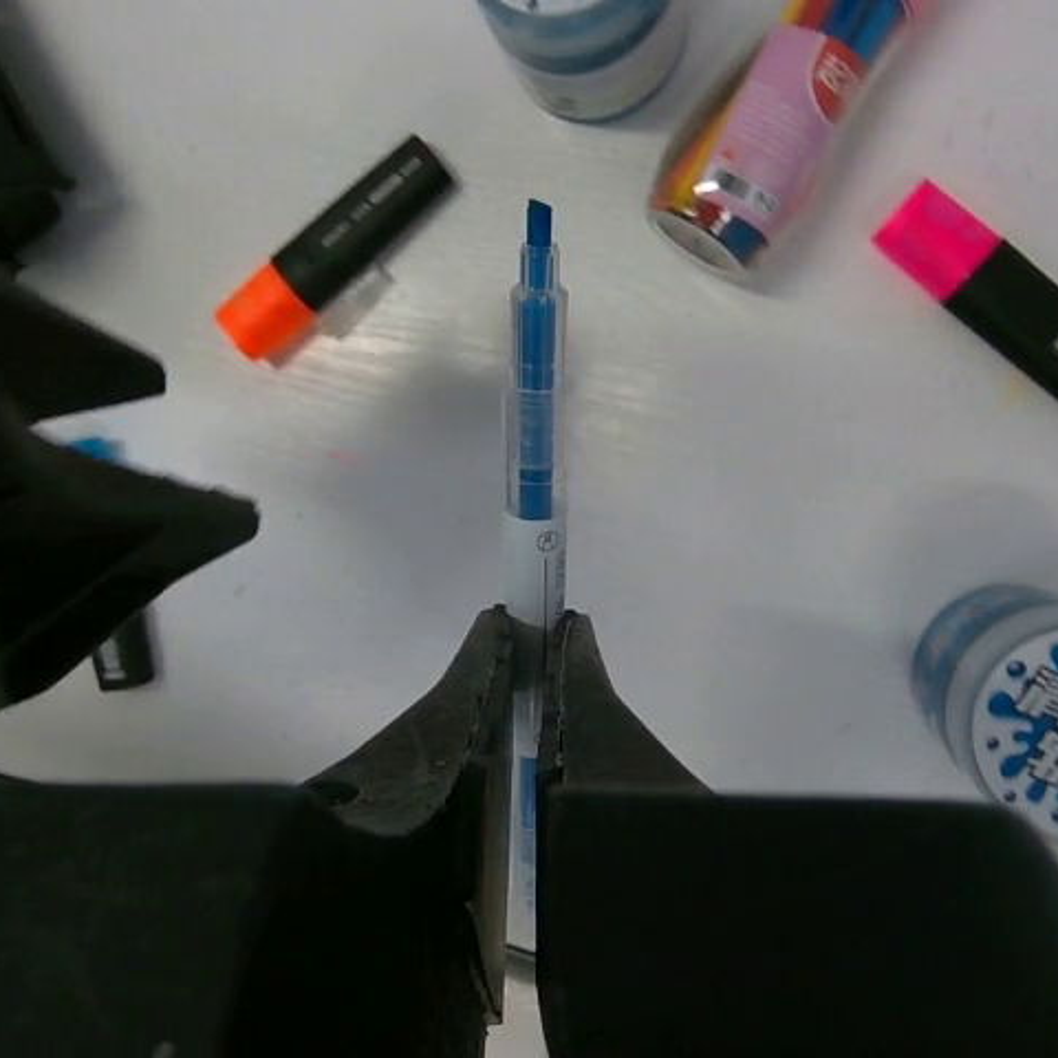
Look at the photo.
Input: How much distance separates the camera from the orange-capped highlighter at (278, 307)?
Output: 0.326 m
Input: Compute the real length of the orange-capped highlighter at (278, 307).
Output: 0.103 m
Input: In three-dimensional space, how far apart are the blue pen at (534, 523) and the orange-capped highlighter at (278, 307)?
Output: 0.236 m
